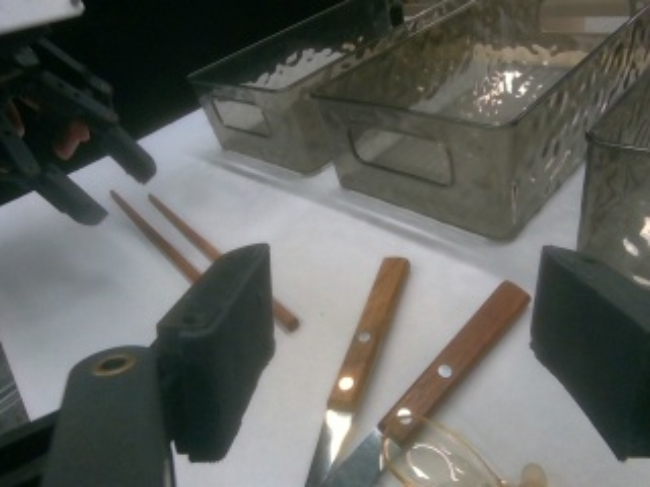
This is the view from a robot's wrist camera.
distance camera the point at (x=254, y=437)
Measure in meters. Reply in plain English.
From the viewpoint of this photo, the point at (x=254, y=437) is 0.204 meters away.
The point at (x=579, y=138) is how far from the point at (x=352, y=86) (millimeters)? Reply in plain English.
As the crow flies, the point at (x=352, y=86) to the point at (x=579, y=138) is 163 millimeters.
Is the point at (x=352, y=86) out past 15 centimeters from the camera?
Yep.
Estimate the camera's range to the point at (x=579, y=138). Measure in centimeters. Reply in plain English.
Seen from the camera, the point at (x=579, y=138) lies at a depth of 26.6 centimeters.
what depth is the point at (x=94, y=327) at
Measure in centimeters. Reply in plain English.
From the lens, the point at (x=94, y=327) is about 30.0 centimeters away.
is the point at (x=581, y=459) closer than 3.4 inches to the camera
Nope.
